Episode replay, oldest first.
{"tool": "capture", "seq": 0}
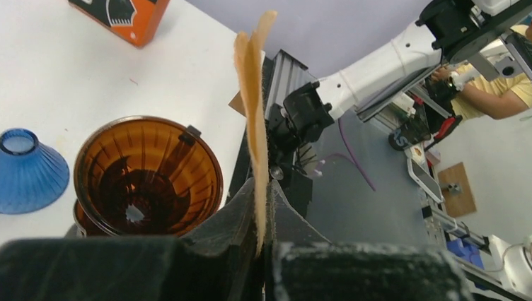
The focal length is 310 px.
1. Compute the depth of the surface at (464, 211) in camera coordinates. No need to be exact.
228 cm
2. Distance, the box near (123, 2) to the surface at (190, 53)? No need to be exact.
16 cm
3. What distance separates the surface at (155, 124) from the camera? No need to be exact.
26 cm
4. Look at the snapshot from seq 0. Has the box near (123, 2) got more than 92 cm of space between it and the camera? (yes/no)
no
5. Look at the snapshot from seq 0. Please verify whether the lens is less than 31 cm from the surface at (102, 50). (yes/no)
no
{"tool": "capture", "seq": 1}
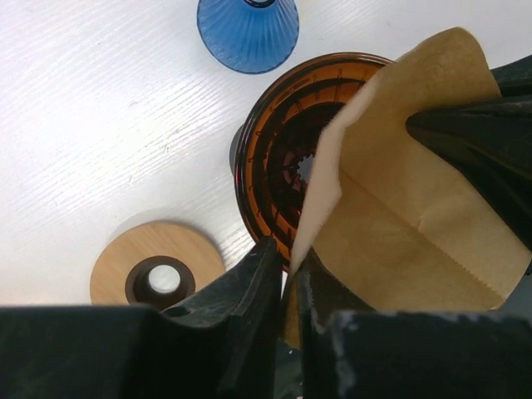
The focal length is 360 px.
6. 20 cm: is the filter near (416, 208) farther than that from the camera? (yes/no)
no
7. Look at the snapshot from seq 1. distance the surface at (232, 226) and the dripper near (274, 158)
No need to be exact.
21 cm
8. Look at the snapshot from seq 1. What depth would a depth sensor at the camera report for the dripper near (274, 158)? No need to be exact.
17 cm
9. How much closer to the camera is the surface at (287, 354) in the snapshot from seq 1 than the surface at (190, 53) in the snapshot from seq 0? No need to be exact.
24 cm
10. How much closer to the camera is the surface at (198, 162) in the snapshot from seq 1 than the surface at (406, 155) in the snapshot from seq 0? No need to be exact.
56 cm
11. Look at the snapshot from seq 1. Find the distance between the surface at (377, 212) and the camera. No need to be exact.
16 cm
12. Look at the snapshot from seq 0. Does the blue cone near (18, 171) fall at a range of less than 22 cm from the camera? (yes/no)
no
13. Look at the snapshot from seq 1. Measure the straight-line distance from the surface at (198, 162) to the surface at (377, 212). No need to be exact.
23 cm
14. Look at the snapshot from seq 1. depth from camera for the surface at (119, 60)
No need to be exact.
33 cm
